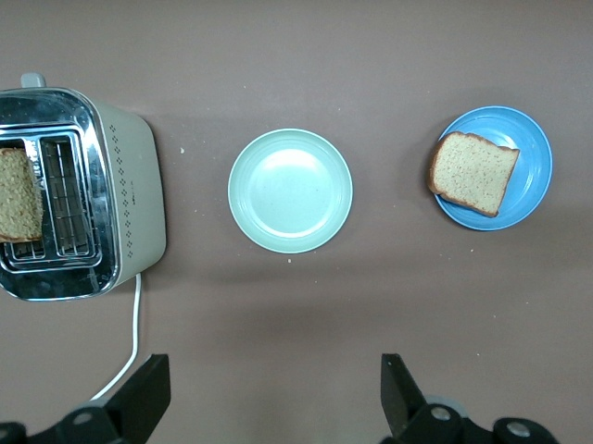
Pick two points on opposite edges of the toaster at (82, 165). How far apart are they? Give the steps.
Actual span ≈ 23.7 cm
Opposite edges: (82, 94), (82, 297)
Apparent span = 297 - 94 = 203 px
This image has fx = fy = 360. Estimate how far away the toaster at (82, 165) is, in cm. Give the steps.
Distance = focal length * actual span / apparent span = 360 * 23.7 / 203 = 42.0 cm
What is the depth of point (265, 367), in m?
0.636
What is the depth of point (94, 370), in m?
0.631
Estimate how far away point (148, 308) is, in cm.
61.8
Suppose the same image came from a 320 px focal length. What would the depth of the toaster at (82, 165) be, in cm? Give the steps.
Distance = focal length * actual span / apparent span = 320 * 23.7 / 203 = 37.4 cm
